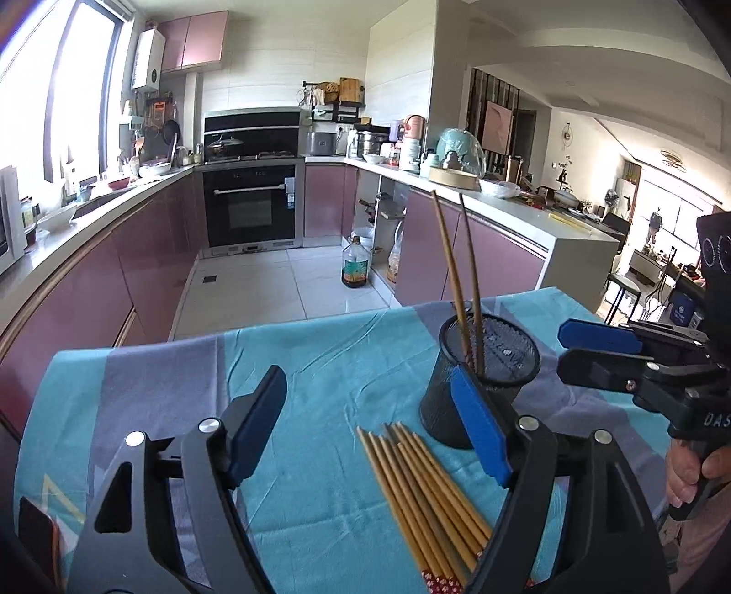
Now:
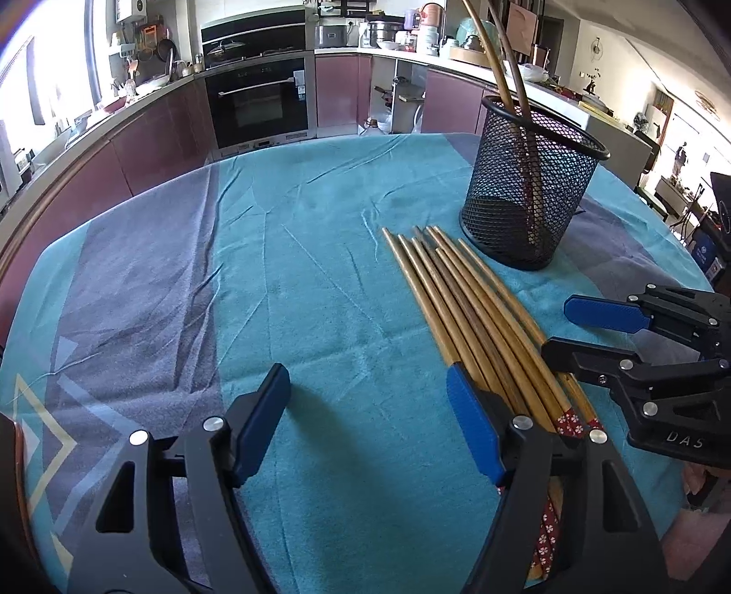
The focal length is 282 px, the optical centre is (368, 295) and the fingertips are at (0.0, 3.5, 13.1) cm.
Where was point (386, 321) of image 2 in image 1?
[361, 499]
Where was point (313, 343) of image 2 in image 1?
[313, 512]
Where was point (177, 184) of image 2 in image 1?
[190, 350]
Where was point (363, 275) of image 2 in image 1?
[345, 465]
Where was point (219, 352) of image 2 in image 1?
[248, 514]
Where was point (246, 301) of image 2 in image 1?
[264, 480]
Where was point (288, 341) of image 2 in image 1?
[296, 510]
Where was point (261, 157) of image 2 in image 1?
[261, 336]
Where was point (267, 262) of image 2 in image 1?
[275, 450]
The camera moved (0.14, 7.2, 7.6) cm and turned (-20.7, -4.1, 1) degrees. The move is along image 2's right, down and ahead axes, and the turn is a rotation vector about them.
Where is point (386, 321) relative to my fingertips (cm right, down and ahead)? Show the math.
In image 1: (361, 499)
Lens distortion: too large to triangulate
Depth by eye ≈ 14.4 cm
Right of the camera = (x - centre x) · depth / focal length = (386 - 368) · 14.4 / 282 = 0.9 cm
Down from the camera = (y - centre y) · depth / focal length = (321 - 295) · 14.4 / 282 = 1.3 cm
From the fingertips = (right, down, depth) - fingertips = (0.9, 1.3, 14.4) - (0.0, 3.5, 13.1) = (0.9, -2.2, 1.3) cm
Would the fingertips close on that exact spot? no
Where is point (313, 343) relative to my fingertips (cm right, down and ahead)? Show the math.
In image 1: (313, 512)
Lens distortion: too large to triangulate
Depth by eye ≈ 13.4 cm
Right of the camera = (x - centre x) · depth / focal length = (313 - 368) · 13.4 / 282 = -2.6 cm
Down from the camera = (y - centre y) · depth / focal length = (343 - 295) · 13.4 / 282 = 2.3 cm
From the fingertips = (right, down, depth) - fingertips = (-2.6, 2.3, 13.4) - (0.0, 3.5, 13.1) = (-2.6, -1.2, 0.3) cm
Would the fingertips close on that exact spot? maybe
